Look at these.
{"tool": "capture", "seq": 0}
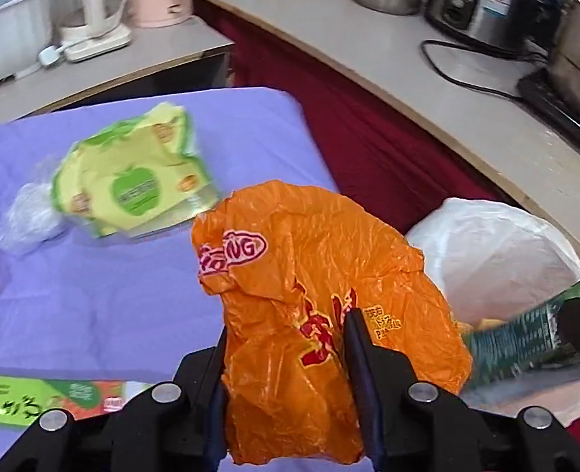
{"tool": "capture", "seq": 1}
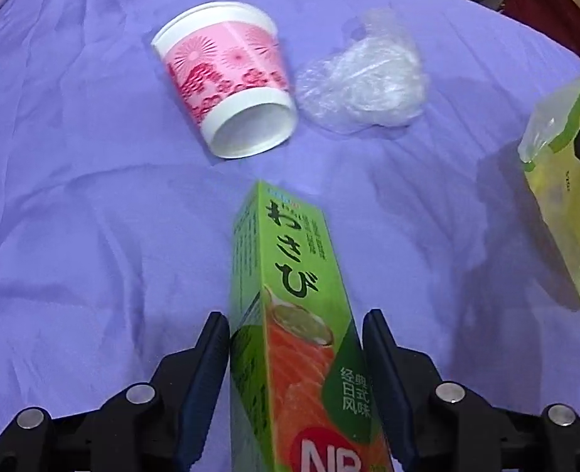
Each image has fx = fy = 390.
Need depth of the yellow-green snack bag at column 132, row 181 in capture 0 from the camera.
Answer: The yellow-green snack bag at column 132, row 181 in capture 0 sits about 33.1 cm away.
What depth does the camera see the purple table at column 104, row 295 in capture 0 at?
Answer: Somewhere near 31.3 cm.
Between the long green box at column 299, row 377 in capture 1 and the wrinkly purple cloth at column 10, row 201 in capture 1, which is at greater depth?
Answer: That would be the wrinkly purple cloth.
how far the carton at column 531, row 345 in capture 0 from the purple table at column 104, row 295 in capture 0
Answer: Best guess: 32.3 cm.
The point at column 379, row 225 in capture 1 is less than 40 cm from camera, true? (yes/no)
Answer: yes
